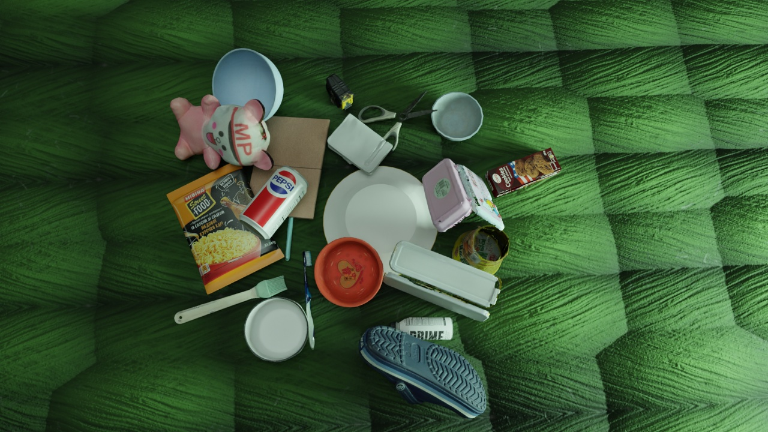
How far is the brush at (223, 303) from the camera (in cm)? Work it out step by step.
Opposite edges: (173, 319), (285, 282)
True size across the line of sight ≈ 22.2 cm
Apparent size = √((285 − 173)² + (319 − 282)²) = 118 px
Focal length ≈ 550 px
Depth = focal length × true size / apparent size = 550 × 22.2 / 118 = 103.5 cm
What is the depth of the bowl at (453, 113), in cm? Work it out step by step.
Opposite edges: (430, 115), (483, 115)
True size across the line of sight ≈ 10.8 cm
Apparent size = 483 − 430 = 53 px
Depth = focal length × true size / apparent size = 550 × 10.8 / 53 = 112.1 cm
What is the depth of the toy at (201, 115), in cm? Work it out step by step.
Opposite edges: (175, 156), (268, 156)
True size across the line of sight ≈ 18.0 cm
Apparent size = 268 − 175 = 93 px
Depth = focal length × true size / apparent size = 550 × 18.0 / 93 = 106.5 cm
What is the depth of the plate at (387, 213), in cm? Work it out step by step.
Opposite edges: (323, 230), (437, 230)
True size across the line of sight ≈ 22.5 cm
Apparent size = 437 − 323 = 114 px
Depth = focal length × true size / apparent size = 550 × 22.5 / 114 = 108.6 cm
